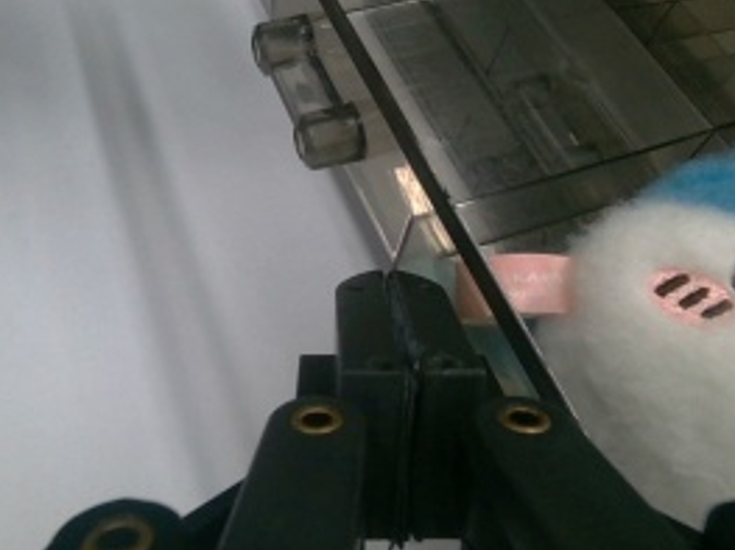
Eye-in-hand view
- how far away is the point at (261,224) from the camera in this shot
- 19.7cm
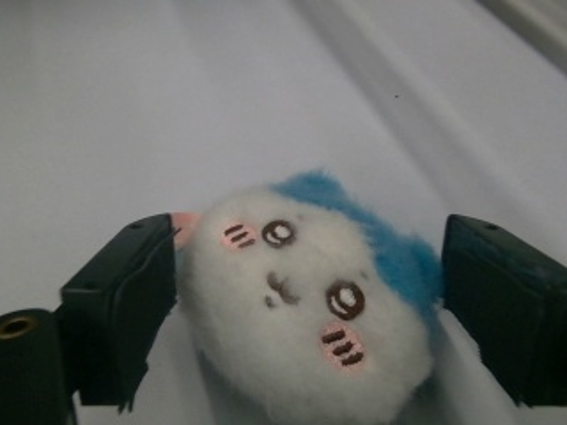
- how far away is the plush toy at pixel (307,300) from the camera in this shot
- 8.0cm
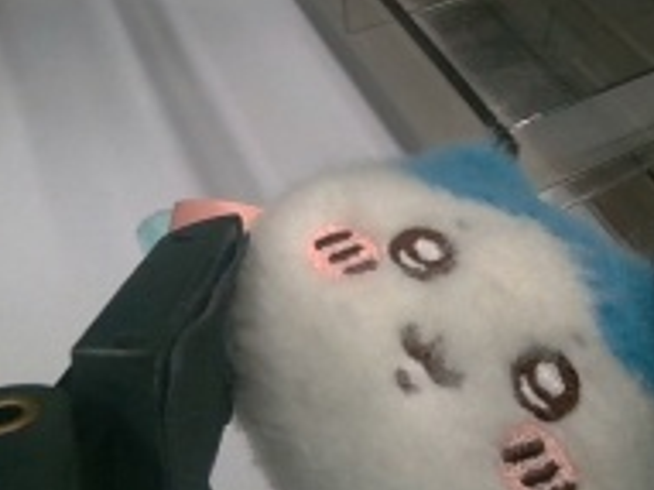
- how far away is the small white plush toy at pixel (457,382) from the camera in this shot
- 8.2cm
